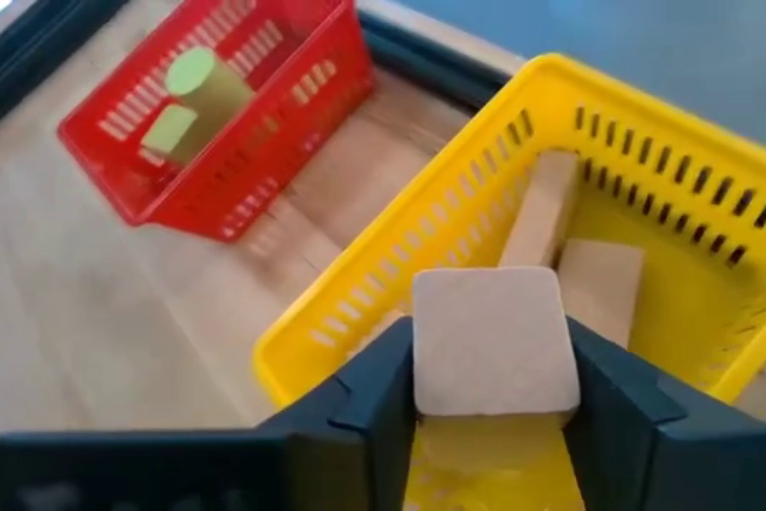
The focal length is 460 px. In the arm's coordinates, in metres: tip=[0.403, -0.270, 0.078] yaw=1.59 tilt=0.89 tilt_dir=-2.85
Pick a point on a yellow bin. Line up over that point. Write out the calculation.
Yellow bin: at (751, 227)
Spot straight below the gripper: (484, 335)
Error right in the image ≈ 0.079 m
Error up in the image ≈ 0.043 m
Image right, in the arm's axes = (cos(yaw), sin(yaw)) = (cos(1.59), sin(1.59)) = (-0.019, 1.000)
Image up, in the arm's axes = (-sin(yaw), cos(yaw)) = (-1.000, -0.019)
Move = error right * image right + error up * image up = 0.079 * (-0.019, 1.000) + 0.043 * (-1.000, -0.019) = (-0.045, 0.078) m
Goal = tip + move = (0.403, -0.270) + (-0.045, 0.078) = (0.358, -0.192) m
Distance to move = sqrt((-0.045)^2 + 0.078^2) = 0.090 m
Lined up to begin with (within 0.02 m)? 0.090 >= 0.02, so no
